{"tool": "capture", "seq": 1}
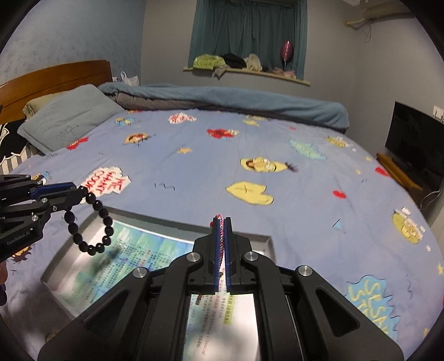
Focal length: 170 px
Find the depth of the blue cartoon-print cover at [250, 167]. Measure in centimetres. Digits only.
44.4
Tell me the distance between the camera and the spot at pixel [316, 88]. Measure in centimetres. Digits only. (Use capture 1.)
170.5
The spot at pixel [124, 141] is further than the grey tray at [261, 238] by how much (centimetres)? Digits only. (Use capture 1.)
36.7
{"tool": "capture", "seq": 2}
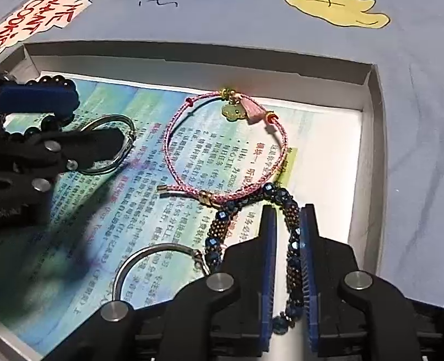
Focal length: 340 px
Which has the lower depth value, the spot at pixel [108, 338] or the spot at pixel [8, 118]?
spot at pixel [108, 338]
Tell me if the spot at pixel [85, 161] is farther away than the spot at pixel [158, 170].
No
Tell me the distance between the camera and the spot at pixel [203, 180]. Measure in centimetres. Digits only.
17.5
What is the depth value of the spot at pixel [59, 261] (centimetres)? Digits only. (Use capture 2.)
15.8
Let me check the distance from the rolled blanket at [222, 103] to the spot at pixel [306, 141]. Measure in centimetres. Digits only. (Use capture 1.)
58.1
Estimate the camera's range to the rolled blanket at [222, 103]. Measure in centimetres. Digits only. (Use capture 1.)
98.0
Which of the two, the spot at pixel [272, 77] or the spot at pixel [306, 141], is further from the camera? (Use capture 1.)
spot at pixel [272, 77]
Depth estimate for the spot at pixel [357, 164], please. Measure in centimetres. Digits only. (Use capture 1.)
49.8
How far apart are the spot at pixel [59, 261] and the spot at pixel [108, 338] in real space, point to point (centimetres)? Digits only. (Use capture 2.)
11.5
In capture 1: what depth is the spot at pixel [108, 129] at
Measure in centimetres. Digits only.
69.0
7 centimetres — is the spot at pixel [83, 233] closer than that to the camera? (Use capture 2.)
No
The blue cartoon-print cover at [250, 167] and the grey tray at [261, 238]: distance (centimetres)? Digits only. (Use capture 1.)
25.5
